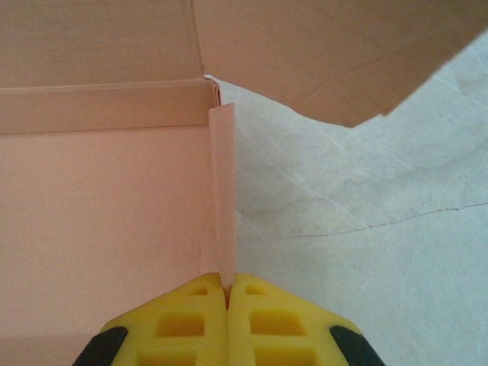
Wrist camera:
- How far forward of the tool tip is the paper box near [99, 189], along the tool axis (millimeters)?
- 42 mm
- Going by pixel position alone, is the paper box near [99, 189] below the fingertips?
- no
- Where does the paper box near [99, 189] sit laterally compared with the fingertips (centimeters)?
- left 5.0 cm
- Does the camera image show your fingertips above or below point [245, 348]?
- above
